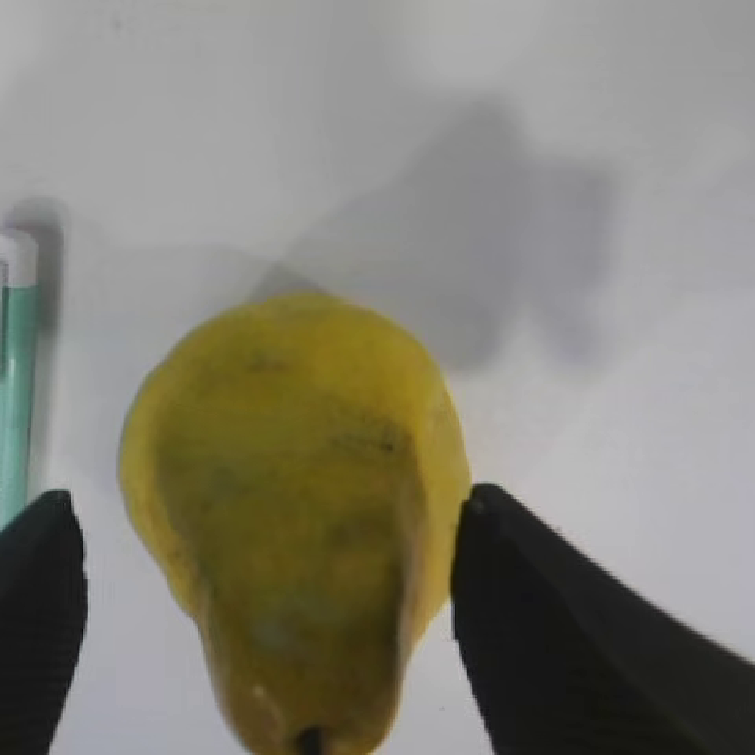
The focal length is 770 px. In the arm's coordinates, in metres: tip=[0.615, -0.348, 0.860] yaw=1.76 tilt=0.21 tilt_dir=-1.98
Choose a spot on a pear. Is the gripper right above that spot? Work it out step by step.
Pear: pixel (299, 504)
Going straight down, the gripper lands at: (262, 509)
Gap right in the image ≈ 0.006 m
Gap up in the image ≈ 0.006 m
Image right, in the arm's axes = (cos(yaw), sin(yaw)) = (cos(1.76), sin(1.76)) = (-0.188, 0.982)
Image up, in the arm's axes = (-sin(yaw), cos(yaw)) = (-0.982, -0.188)
Move = gap right × image right + gap up × image up = 0.006 × (-0.188, 0.982) + 0.006 × (-0.982, -0.188) = (-0.007, 0.005) m
New position = tip + move = (0.615, -0.348) + (-0.007, 0.005) = (0.608, -0.343) m
Distance to move = √((-0.007)² + 0.005²) = 0.009 m
Lined up (within 0.02 m)? 0.009 < 0.02, so yes
